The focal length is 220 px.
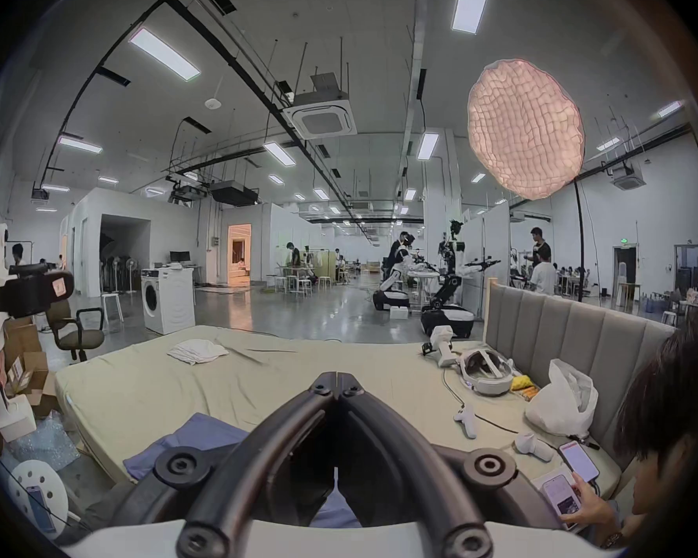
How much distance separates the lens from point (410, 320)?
3.556m

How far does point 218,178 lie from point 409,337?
809.9 centimetres

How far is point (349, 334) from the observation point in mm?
2905

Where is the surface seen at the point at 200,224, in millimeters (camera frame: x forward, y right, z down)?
(6855, -5453, -2023)

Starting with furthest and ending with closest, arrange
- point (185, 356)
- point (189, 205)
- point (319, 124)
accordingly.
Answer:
1. point (189, 205)
2. point (319, 124)
3. point (185, 356)

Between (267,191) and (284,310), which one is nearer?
(284,310)

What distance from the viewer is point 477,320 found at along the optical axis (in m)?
3.322

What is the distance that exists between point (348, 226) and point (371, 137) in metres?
3.219

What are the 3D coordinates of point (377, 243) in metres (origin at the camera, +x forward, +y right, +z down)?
(7.811, 1.028, -1.273)

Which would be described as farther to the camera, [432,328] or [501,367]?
[432,328]

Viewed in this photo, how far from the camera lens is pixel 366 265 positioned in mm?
7759

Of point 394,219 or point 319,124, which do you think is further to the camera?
point 394,219

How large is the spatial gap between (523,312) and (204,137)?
339.61 inches

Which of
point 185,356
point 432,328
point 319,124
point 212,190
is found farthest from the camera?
point 212,190

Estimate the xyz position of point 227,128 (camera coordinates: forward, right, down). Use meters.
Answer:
(5.154, -3.691, -4.655)

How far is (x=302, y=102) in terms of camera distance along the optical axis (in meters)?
2.646

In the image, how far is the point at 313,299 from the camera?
17.596 feet

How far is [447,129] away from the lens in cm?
546.0

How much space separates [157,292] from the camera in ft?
6.777

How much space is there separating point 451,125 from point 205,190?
846.7 centimetres

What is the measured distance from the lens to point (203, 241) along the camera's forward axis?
22.427 feet

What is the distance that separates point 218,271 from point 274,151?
5107 millimetres

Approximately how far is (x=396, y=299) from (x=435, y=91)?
510.0 cm
